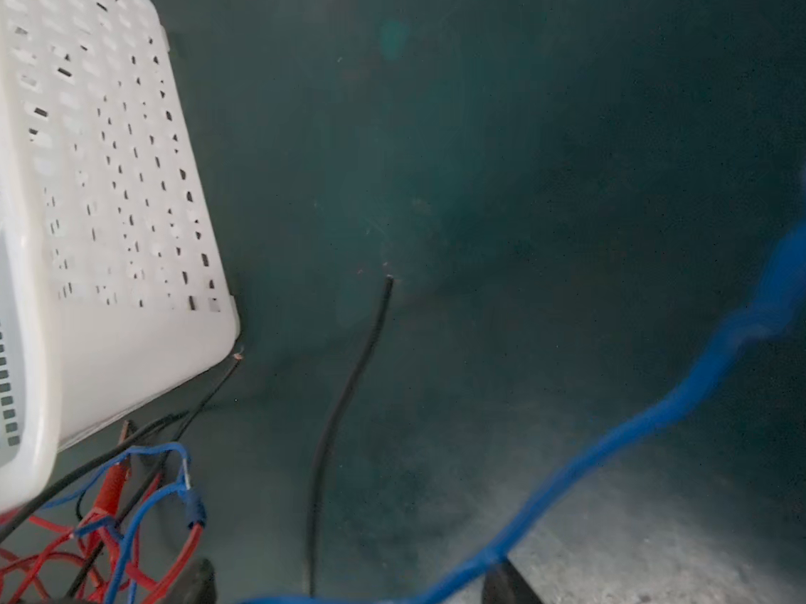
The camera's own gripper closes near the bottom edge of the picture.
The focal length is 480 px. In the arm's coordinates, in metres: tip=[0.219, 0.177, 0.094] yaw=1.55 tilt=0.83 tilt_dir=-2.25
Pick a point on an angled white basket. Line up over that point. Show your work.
Angled white basket: at (33, 299)
Where the gripper would land: (510, 473)
Offset right in the picture ≈ -0.096 m
Offset up in the picture ≈ 0.054 m
Picture right, in the arm's axes = (cos(yaw), sin(yaw)) = (cos(1.55), sin(1.55)) = (0.021, 1.000)
Picture up, in the arm's axes = (-sin(yaw), cos(yaw)) = (-1.000, 0.021)
Move = offset right × picture right + offset up × picture up = -0.096 × (0.021, 1.000) + 0.054 × (-1.000, 0.021) = (-0.056, -0.095) m
Goal = tip + move = (0.219, 0.177) + (-0.056, -0.095) = (0.163, 0.082) m
Distance to move = √((-0.056)² + (-0.095)²) = 0.110 m
Lined up already (within 0.02 m)? 0.110 ≥ 0.02, so no
